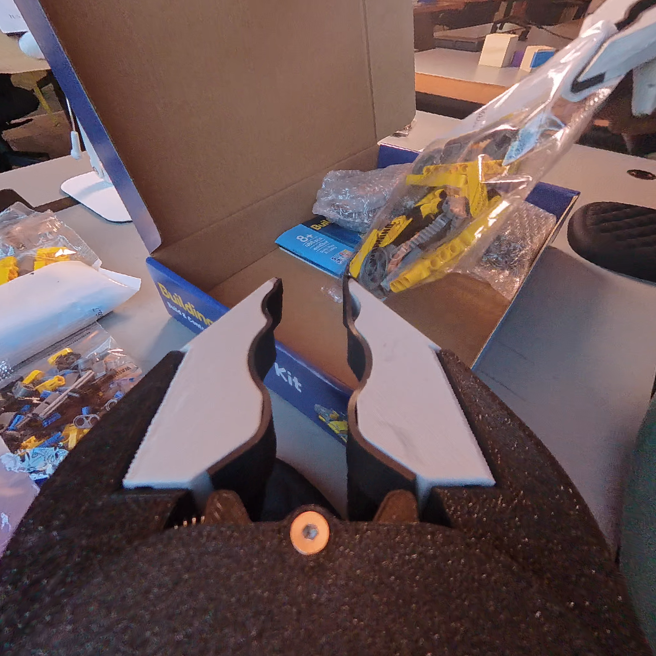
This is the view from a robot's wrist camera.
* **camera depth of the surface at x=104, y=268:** 324 mm
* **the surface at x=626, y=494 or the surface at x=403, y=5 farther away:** the surface at x=403, y=5
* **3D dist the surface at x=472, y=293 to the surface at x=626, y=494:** 170 mm
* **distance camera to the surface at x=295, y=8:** 283 mm
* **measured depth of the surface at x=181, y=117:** 239 mm
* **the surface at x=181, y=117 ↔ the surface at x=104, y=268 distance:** 170 mm
